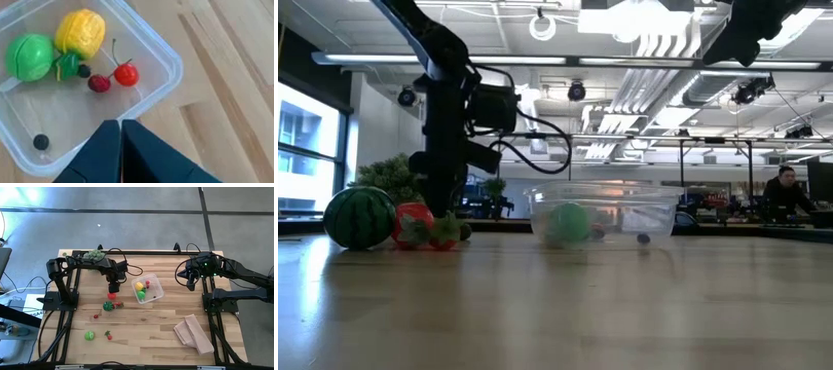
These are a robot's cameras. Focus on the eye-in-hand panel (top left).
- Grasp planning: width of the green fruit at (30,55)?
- Approximately 52 millimetres.
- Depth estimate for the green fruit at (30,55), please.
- It's 377 millimetres away.
